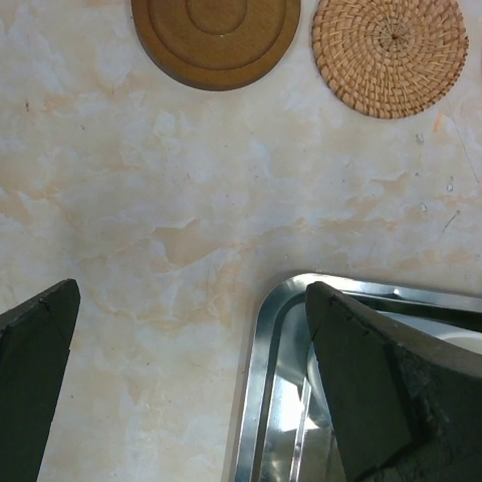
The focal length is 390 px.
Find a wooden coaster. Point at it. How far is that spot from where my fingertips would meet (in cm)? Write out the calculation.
Where the fingertips would meet: at (192, 292), depth ≈ 14.9 cm
Wooden coaster: at (212, 44), depth ≈ 25.1 cm
Forward = object depth − fingertip depth = 25.1 − 14.9 = 10.2 cm
Right of the fingertips ≈ 1.4 cm
Down from the fingertips ≈ -14.6 cm
Straight-line distance = √(forward² + right² + down²) = √(10.2² + 1.4² + (-14.6)²) = 17.9 cm
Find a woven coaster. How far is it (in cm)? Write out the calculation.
Pixel: (391, 55)
Edges: (315, 59), (464, 59)
Size in the image = 464 − 315 = 149 px
Actual size ≈ 10.3 cm
Depth = focal length × actual size / size in the image = 390 × 10.3 / 149 = 27.0 cm
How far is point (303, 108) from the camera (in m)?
0.262
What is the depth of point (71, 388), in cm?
25.3
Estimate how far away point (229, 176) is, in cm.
25.9
